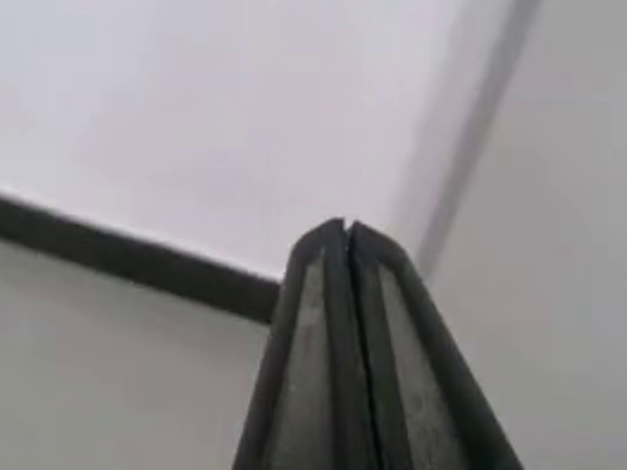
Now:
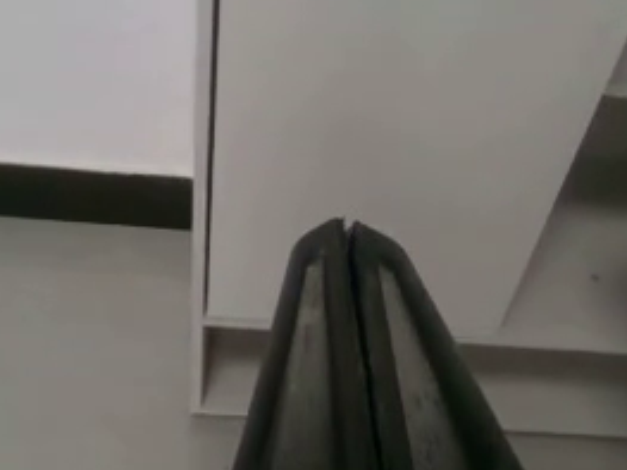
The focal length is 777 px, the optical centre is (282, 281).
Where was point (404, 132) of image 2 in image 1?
[602, 400]
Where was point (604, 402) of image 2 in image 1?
out of view
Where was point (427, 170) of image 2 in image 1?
[616, 436]
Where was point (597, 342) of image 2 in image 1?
out of view
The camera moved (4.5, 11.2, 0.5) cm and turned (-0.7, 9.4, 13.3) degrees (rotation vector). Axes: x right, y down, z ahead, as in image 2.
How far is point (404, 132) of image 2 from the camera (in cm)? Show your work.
In image 1: (602, 400)
Lens distortion: small
Without the rotation = (602, 400) rotated by (0.7, -9.4, -13.3) degrees = (478, 326)
Disparity in y = 326 - 132 = 194 px
Pixels from centre = 326 - 281 = 45 px
Depth = (focal length · move down - pixels from centre · move ahead) / disparity = (777 · 11.2 - 45 · 0.5) / 194 = (8702.4 - 22.5) / 194 = 8679.9 / 194 = 44.7 cm
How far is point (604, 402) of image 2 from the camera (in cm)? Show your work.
In image 1: out of view, so can't triangulate
Depth ≈ 69.5 cm
